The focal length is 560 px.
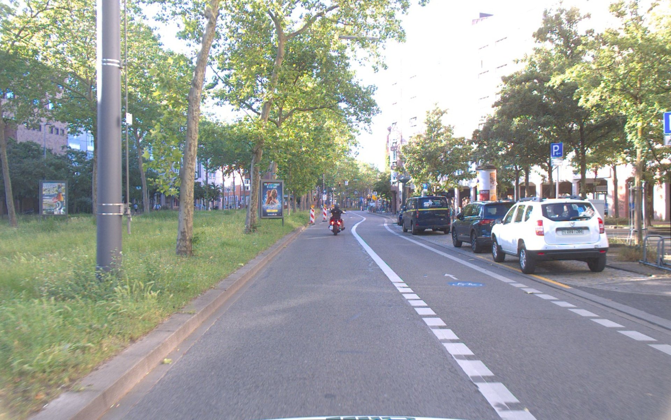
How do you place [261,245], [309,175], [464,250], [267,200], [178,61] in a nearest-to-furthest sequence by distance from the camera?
1. [178,61]
2. [261,245]
3. [464,250]
4. [267,200]
5. [309,175]

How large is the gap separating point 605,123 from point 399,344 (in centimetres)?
1645

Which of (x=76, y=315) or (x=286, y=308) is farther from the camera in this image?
(x=286, y=308)

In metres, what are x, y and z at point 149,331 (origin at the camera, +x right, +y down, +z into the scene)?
(-2.03, 1.27, 6.00)

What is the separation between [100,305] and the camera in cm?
670

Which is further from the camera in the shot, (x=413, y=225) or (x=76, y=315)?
(x=413, y=225)

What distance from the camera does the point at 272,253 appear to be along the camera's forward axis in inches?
633

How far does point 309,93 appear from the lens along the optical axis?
116 feet

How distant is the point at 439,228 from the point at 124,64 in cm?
2366

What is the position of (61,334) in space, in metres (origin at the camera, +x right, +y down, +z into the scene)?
(-2.55, 1.11, 5.14)

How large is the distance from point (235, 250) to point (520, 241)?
7.03 m

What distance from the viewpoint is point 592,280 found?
36.9ft

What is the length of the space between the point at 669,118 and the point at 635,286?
140 inches

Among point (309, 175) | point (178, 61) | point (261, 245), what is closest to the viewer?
point (178, 61)

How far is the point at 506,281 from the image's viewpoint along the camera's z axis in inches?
449

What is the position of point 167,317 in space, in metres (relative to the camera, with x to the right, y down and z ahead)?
(-2.06, 1.25, 6.70)

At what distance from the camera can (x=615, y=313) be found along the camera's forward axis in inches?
318

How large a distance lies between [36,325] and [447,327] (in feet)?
15.2

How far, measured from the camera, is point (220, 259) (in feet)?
41.2

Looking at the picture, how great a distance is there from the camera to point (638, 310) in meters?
8.17

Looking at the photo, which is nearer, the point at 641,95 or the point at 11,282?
the point at 11,282

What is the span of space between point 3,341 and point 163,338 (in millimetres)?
1412

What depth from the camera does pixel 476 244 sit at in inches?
724
